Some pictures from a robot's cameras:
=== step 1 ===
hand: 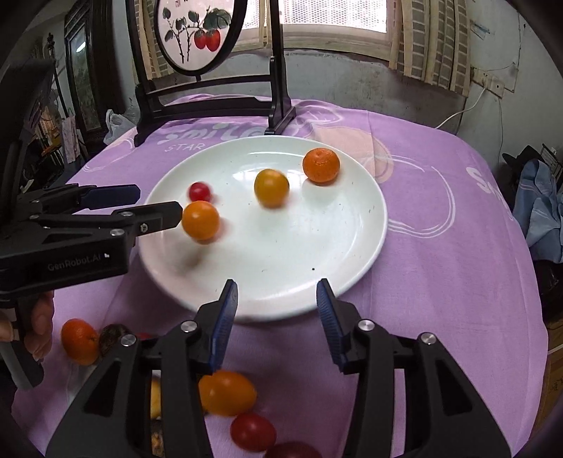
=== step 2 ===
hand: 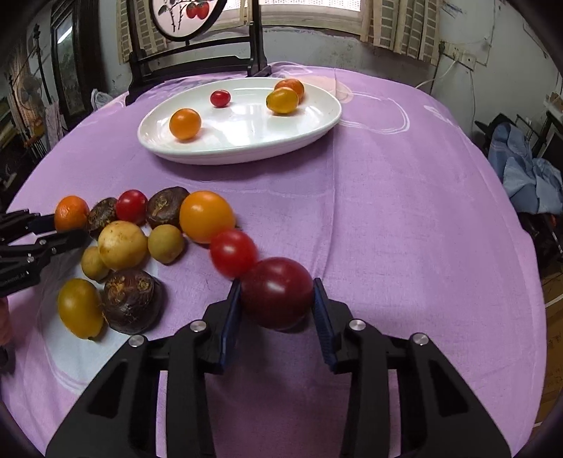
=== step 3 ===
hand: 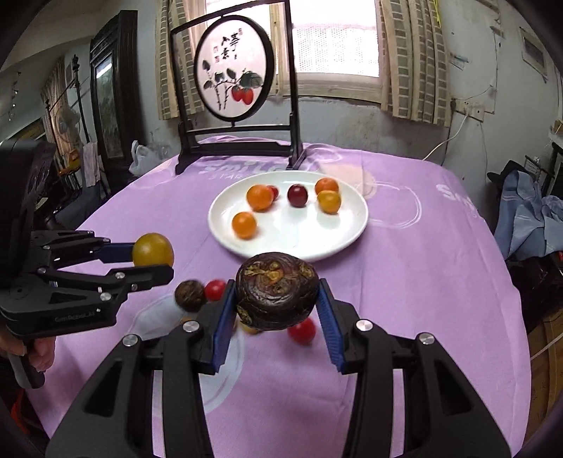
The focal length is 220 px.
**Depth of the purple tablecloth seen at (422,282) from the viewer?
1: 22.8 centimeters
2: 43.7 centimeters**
1: 22.8 centimeters

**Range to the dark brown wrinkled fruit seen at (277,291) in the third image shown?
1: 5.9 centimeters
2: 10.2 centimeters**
2: 10.2 centimeters

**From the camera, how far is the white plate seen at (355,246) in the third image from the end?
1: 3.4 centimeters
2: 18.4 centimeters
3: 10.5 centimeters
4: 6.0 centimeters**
2: 18.4 centimeters

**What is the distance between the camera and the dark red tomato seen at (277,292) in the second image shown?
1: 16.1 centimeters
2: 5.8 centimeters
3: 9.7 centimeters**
3: 9.7 centimeters

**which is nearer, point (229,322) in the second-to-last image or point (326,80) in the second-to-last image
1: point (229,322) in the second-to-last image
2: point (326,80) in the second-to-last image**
1: point (229,322) in the second-to-last image

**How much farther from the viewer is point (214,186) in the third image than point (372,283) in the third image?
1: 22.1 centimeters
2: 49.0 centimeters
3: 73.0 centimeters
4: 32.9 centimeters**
1: 22.1 centimeters

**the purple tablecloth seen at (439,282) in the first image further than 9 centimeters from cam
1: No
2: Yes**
2: Yes

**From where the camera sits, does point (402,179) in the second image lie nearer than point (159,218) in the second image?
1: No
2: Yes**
1: No

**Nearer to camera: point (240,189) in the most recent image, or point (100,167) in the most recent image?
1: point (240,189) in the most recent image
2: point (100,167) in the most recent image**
1: point (240,189) in the most recent image

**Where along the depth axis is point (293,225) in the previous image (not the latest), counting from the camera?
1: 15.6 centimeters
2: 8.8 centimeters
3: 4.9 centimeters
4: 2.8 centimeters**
1: 15.6 centimeters

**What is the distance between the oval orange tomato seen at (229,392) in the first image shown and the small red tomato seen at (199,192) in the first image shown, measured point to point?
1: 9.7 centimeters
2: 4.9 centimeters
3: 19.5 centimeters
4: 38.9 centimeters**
3: 19.5 centimeters

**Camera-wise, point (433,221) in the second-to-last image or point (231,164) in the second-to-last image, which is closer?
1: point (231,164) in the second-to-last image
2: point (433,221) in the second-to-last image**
2: point (433,221) in the second-to-last image

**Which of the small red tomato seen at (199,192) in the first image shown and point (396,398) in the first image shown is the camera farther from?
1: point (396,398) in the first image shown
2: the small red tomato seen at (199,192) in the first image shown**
2: the small red tomato seen at (199,192) in the first image shown

